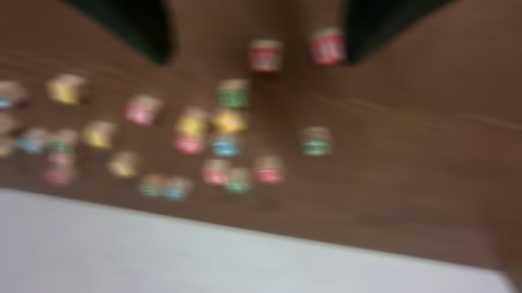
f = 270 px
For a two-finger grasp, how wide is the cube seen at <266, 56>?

0.032 metres

